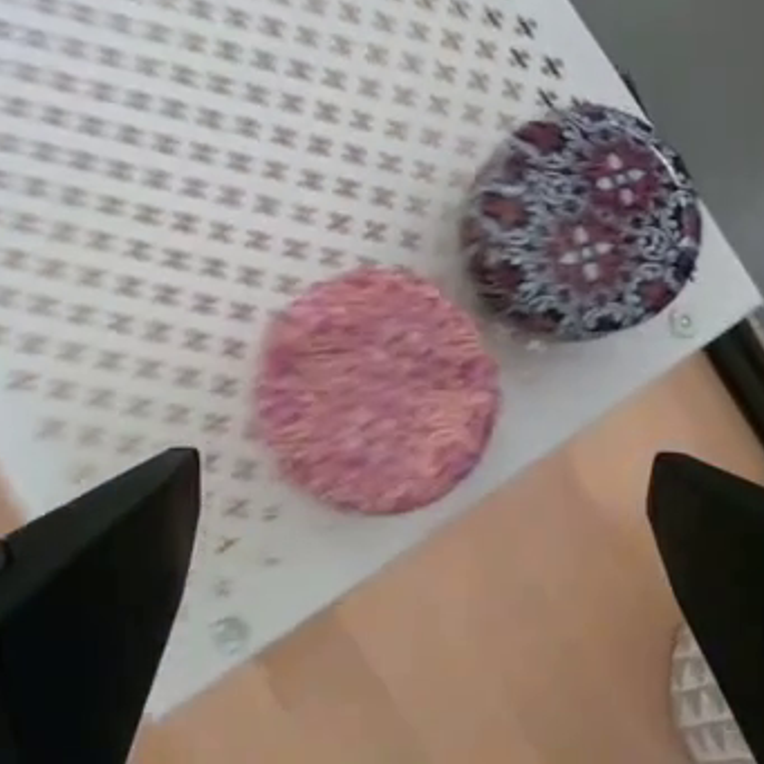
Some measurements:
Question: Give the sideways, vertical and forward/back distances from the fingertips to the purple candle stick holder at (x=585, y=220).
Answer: right: 1.8 inches / up: 0.9 inches / forward: 3.7 inches

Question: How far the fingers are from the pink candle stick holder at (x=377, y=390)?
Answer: about 2.8 inches

